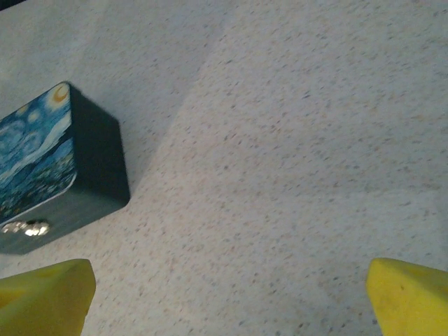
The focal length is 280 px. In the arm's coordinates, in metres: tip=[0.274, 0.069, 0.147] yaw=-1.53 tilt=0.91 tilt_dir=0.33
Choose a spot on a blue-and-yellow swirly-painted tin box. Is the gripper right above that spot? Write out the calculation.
Blue-and-yellow swirly-painted tin box: at (49, 168)
Spot straight below the gripper: (289, 280)
Offset right in the image ≈ -0.192 m
Offset up in the image ≈ 0.093 m
Image right, in the arm's axes = (cos(yaw), sin(yaw)) = (cos(-1.53), sin(-1.53)) = (0.041, -0.999)
Image up, in the arm's axes = (-sin(yaw), cos(yaw)) = (0.999, 0.041)
Move = offset right × image right + offset up × image up = -0.192 × (0.041, -0.999) + 0.093 × (0.999, 0.041) = (0.085, 0.196) m
Goal = tip + move = (0.274, 0.069) + (0.085, 0.196) = (0.359, 0.265) m
Length of the move = √(0.085² + 0.196²) = 0.214 m
Lined up (within 0.02 m)? 0.214 ≥ 0.02, so no
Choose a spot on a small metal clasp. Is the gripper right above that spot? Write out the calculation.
Small metal clasp: at (28, 227)
Spot straight below the gripper: (289, 280)
Offset right in the image ≈ -0.236 m
Offset up in the image ≈ 0.048 m
Image right, in the arm's axes = (cos(yaw), sin(yaw)) = (cos(-1.53), sin(-1.53)) = (0.041, -0.999)
Image up, in the arm's axes = (-sin(yaw), cos(yaw)) = (0.999, 0.041)
Move = offset right × image right + offset up × image up = -0.236 × (0.041, -0.999) + 0.048 × (0.999, 0.041) = (0.038, 0.238) m
Goal = tip + move = (0.274, 0.069) + (0.038, 0.238) = (0.312, 0.307) m
Length of the move = √(0.038² + 0.238²) = 0.241 m
Lined up (within 0.02 m)? 0.241 ≥ 0.02, so no
